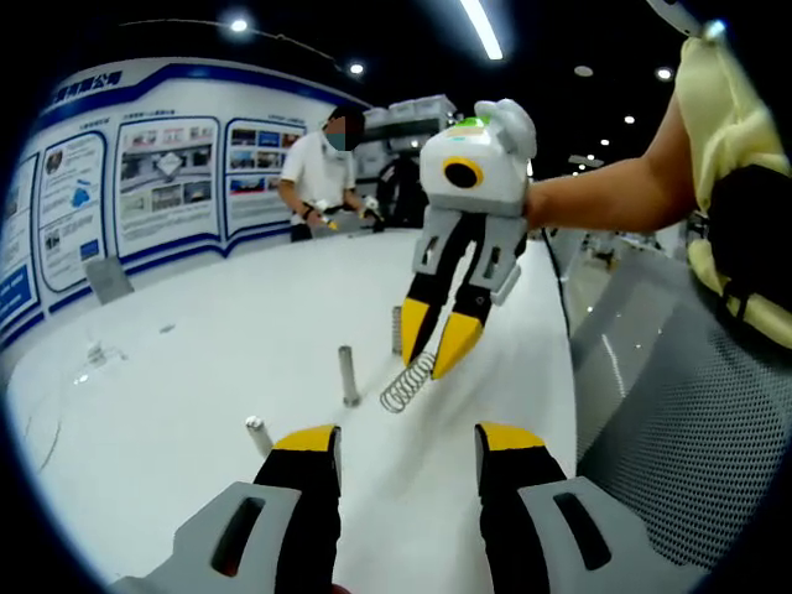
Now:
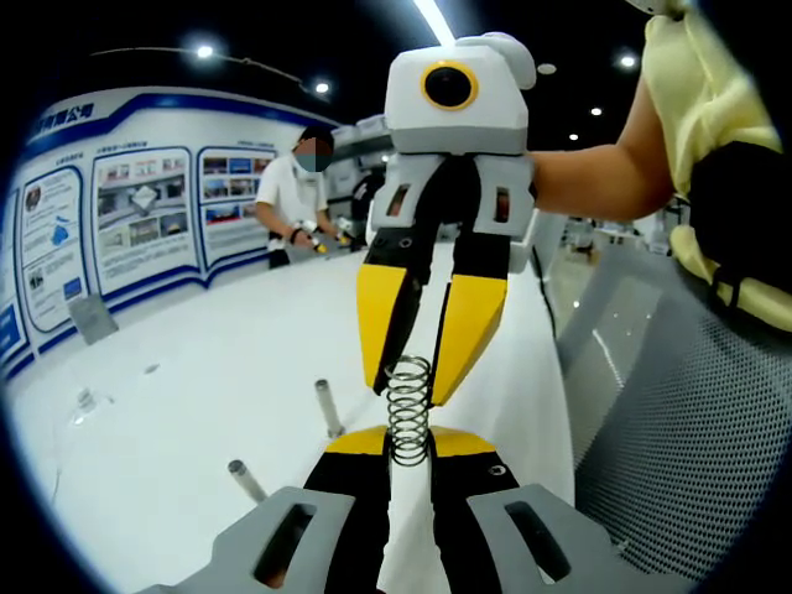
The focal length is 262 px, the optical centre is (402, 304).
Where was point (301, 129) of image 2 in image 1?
[332, 107]
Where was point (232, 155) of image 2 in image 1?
[261, 128]
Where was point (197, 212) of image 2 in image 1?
[222, 181]
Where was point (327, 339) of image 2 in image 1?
[348, 313]
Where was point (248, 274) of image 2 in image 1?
[269, 245]
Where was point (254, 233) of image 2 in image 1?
[277, 206]
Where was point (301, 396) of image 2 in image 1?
[320, 363]
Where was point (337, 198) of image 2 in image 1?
[364, 179]
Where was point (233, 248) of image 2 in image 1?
[255, 219]
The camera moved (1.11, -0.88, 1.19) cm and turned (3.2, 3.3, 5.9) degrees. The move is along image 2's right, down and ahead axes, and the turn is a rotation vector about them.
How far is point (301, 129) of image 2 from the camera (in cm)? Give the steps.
In image 1: (332, 107)
Lens distortion: too large to triangulate
Depth ≈ 245.2 cm
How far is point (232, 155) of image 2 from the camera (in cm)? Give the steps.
In image 1: (261, 128)
Lens distortion: too large to triangulate
Depth ≈ 176.1 cm
